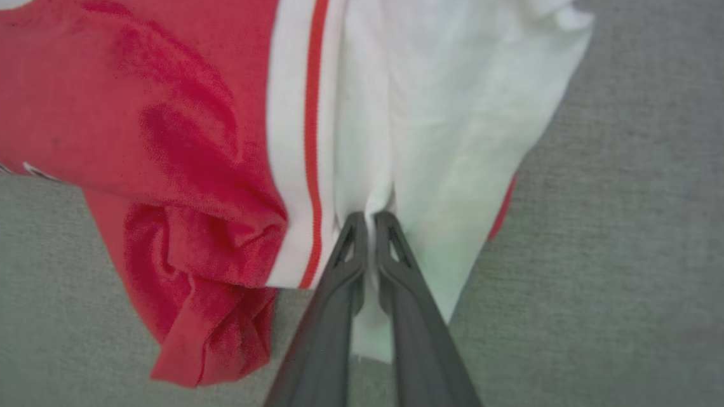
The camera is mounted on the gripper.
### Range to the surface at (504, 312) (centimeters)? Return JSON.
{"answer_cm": 11}

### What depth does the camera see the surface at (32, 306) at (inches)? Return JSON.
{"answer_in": 5}

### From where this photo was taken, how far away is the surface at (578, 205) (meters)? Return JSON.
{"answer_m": 0.11}

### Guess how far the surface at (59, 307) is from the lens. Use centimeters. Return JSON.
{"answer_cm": 13}

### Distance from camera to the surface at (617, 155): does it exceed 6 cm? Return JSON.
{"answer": true}

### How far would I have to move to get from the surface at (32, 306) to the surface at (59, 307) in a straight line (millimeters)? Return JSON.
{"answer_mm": 15}

